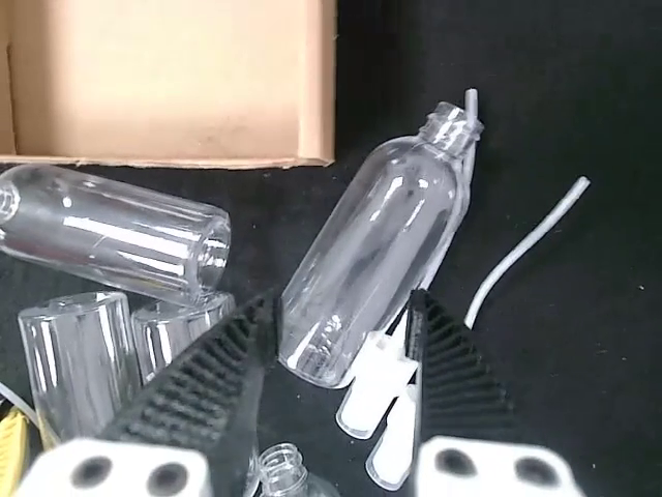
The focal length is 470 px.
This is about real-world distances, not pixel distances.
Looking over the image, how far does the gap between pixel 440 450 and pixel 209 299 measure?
0.133 meters

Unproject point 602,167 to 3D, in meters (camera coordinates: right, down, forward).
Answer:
(0.108, -0.030, 0.183)

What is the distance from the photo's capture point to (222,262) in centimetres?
20.4

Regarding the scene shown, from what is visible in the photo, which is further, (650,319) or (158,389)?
(650,319)

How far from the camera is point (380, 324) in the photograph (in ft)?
0.579

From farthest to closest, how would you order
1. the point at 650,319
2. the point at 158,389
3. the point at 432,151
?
the point at 650,319 → the point at 432,151 → the point at 158,389

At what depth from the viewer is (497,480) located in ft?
0.243

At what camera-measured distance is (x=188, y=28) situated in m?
0.203

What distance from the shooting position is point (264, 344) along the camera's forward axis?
0.117 metres

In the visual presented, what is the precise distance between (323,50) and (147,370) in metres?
0.142

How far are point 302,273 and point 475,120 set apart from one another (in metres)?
0.084

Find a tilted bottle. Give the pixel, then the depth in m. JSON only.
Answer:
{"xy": [372, 260], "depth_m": 0.166}

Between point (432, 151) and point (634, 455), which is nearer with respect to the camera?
point (432, 151)

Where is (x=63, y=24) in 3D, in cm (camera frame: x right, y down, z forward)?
(-11.8, -9.9, 21.2)

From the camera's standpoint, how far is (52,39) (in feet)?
0.699

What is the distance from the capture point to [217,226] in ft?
0.628

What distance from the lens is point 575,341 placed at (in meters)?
0.193

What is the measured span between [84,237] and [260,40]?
108mm
